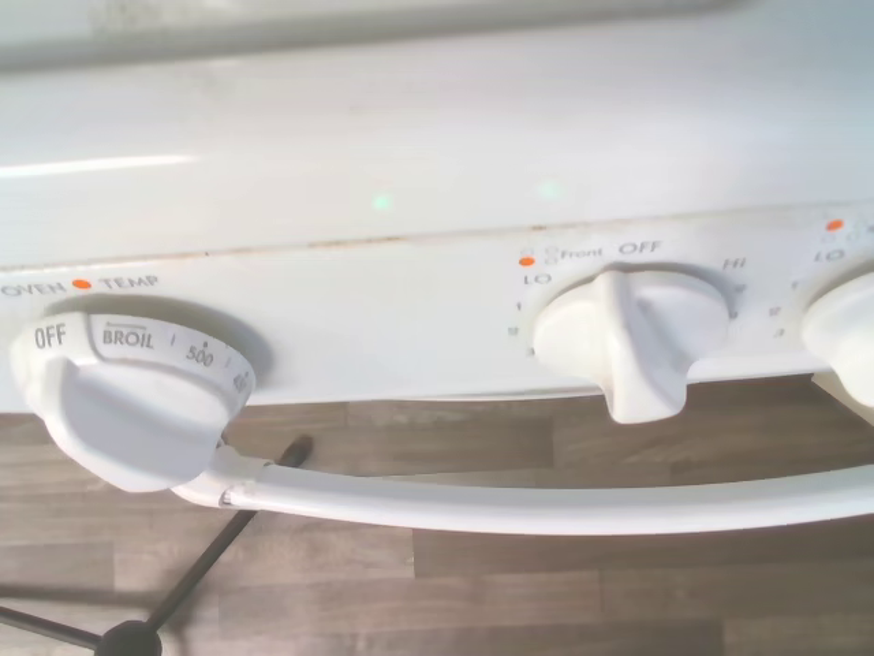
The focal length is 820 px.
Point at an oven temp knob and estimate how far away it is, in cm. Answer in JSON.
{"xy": [131, 405], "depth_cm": 20.2}
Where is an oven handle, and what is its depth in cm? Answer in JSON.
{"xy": [546, 498], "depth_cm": 30.6}
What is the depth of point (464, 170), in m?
0.168
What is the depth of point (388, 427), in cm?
110.6
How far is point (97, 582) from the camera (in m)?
1.119
